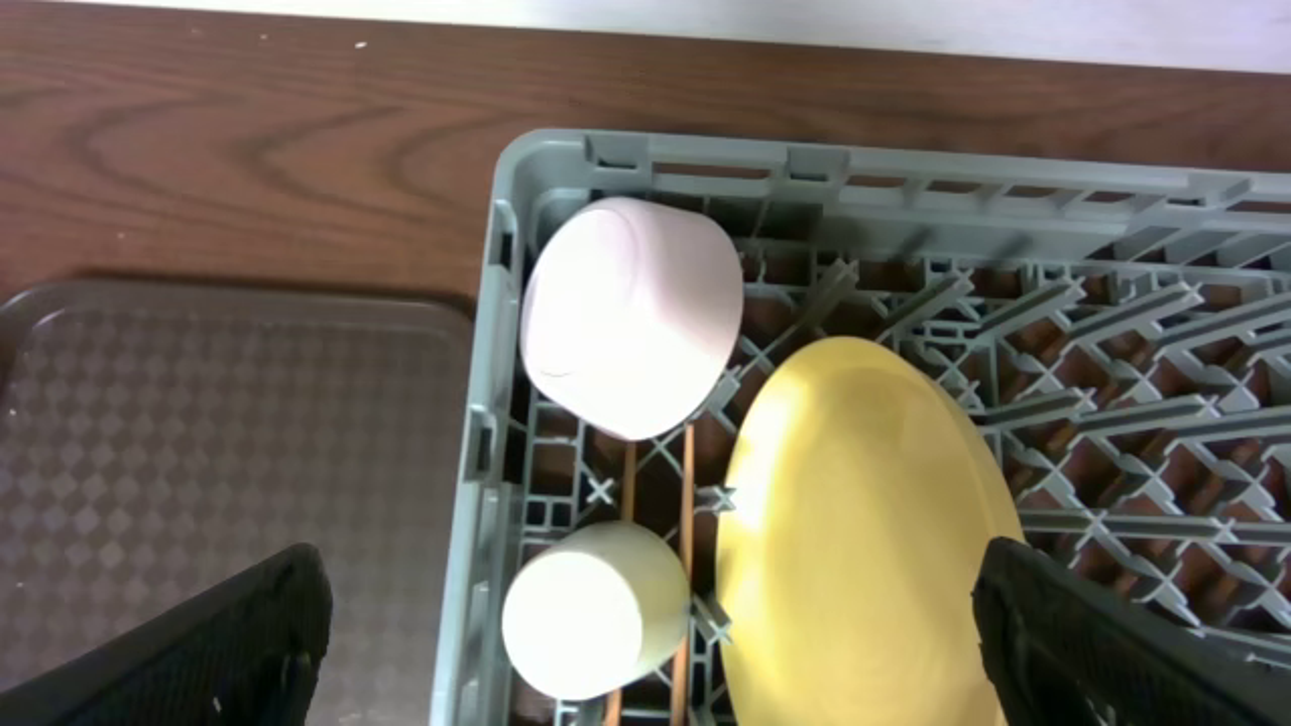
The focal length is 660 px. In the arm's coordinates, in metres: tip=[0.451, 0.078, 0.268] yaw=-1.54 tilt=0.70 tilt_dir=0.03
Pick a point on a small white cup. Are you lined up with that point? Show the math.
Small white cup: pixel (598, 595)
Where the gripper would land if lowered vertically: (639, 561)
Error right in the picture ≈ -0.016 m
Error up in the picture ≈ -0.013 m
Picture right, in the arm's axes = (cos(yaw), sin(yaw)) = (cos(-1.54), sin(-1.54)) = (0.031, -1.000)
Picture up, in the arm's axes = (-sin(yaw), cos(yaw)) = (1.000, 0.031)
Move = error right × picture right + error up × picture up = -0.016 × (0.031, -1.000) + (-0.013) × (1.000, 0.031) = (-0.013, 0.016) m
Target = tip + move = (0.451, 0.078) + (-0.013, 0.016) = (0.438, 0.094) m
Length of the move = √((-0.013)² + 0.016²) = 0.021 m
Lined up (within 0.02 m)? 0.021 ≥ 0.02, so no
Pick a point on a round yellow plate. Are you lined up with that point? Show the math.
Round yellow plate: pixel (868, 517)
Where the gripper would land if lowered vertically: (639, 561)
Error right in the picture ≈ 0.087 m
Error up in the picture ≈ 0.017 m
Picture right, in the arm's axes = (cos(yaw), sin(yaw)) = (cos(-1.54), sin(-1.54)) = (0.031, -1.000)
Picture up, in the arm's axes = (-sin(yaw), cos(yaw)) = (1.000, 0.031)
Move = error right × picture right + error up × picture up = 0.087 × (0.031, -1.000) + 0.017 × (1.000, 0.031) = (0.020, -0.086) m
Target = tip + move = (0.451, 0.078) + (0.020, -0.086) = (0.471, -0.008) m
Length of the move = √(0.020² + (-0.086)²) = 0.088 m
Lined up (within 0.02 m)? 0.088 ≥ 0.02, so no
